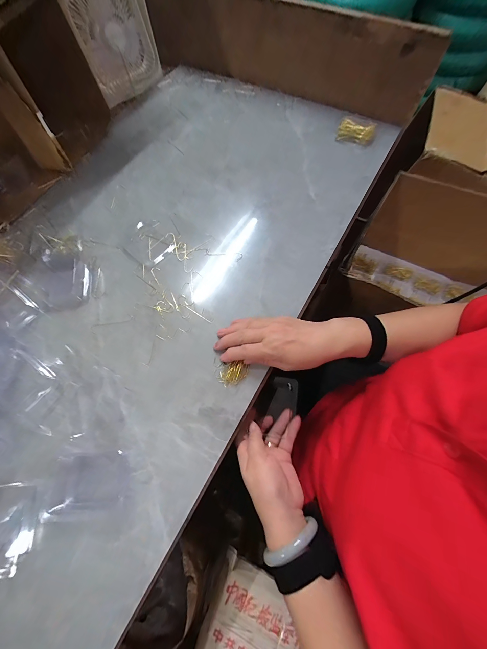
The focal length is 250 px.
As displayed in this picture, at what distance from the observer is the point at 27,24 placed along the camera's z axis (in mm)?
446

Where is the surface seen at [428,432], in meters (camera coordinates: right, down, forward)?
(0.150, 0.088, 0.206)

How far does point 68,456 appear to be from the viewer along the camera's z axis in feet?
1.05

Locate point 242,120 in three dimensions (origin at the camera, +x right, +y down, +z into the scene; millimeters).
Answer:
(-2, -464, 578)

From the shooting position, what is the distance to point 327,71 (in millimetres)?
562

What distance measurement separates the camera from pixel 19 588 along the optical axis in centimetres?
27.6

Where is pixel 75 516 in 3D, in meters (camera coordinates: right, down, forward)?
(-0.194, 0.222, 0.293)

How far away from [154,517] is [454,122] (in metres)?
1.09

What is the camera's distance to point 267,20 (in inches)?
20.07

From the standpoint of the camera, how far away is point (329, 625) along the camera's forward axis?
0.23 m

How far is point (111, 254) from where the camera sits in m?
0.44

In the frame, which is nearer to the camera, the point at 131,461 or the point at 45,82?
the point at 131,461

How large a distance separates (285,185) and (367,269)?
0.44 metres

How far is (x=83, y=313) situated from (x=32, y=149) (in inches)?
14.53

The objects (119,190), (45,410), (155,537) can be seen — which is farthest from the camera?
(119,190)

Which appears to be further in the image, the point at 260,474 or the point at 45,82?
the point at 45,82

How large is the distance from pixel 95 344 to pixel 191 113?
1.913 ft

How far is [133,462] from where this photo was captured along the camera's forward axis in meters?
0.32

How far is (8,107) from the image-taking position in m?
0.43

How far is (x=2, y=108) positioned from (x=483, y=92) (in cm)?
154.2

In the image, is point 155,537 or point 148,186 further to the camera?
point 148,186

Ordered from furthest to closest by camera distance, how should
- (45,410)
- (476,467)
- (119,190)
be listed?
(119,190)
(45,410)
(476,467)

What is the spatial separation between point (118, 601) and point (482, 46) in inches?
69.45
